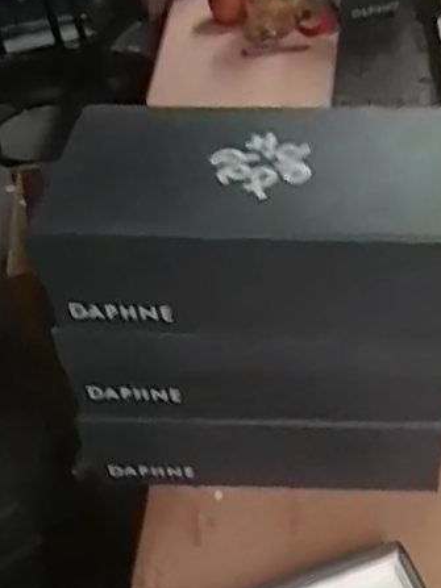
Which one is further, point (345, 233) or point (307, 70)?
point (307, 70)

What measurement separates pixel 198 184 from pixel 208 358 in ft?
0.43

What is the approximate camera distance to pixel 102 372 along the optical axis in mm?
669

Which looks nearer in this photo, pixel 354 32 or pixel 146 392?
pixel 146 392

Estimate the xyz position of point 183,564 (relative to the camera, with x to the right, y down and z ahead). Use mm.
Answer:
(-29, 220, 692)

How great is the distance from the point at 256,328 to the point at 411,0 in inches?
37.30

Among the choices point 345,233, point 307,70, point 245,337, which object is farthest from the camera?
point 307,70

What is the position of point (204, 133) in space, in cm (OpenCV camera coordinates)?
(-1.1, -11.6, 62.9)

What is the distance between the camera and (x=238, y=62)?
137.1 centimetres

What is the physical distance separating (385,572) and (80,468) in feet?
2.01

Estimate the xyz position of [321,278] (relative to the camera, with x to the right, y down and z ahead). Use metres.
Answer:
(0.068, -0.010, 0.572)

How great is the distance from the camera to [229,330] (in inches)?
24.53

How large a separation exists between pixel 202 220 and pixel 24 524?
72.8 centimetres

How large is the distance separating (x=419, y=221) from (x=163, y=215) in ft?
0.54

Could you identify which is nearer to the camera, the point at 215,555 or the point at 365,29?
the point at 215,555

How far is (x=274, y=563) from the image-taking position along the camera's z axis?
697 mm

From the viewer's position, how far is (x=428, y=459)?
0.72 meters

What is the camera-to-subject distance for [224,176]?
1.986ft

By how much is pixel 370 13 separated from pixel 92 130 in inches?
33.80

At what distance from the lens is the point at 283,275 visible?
1.882 ft

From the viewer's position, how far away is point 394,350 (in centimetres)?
61.7

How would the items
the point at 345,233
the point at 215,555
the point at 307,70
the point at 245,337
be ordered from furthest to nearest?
the point at 307,70 → the point at 215,555 → the point at 245,337 → the point at 345,233

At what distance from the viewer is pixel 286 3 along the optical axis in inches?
53.73
